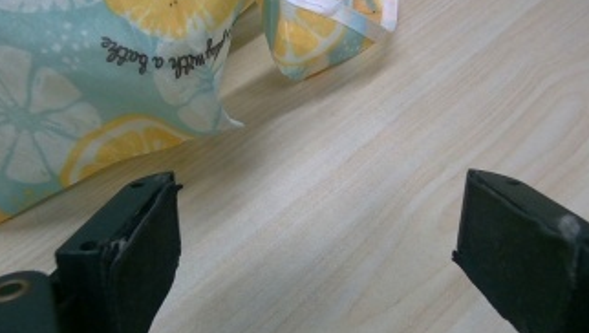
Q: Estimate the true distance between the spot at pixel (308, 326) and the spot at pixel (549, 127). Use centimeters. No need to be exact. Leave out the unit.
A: 14
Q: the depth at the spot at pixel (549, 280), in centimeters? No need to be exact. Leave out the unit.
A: 7
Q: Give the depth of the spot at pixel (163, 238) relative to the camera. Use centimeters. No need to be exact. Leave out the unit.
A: 9
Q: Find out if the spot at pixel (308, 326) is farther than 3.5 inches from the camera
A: yes
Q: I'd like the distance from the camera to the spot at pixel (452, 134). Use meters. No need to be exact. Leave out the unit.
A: 0.17
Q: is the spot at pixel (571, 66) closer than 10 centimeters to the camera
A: no
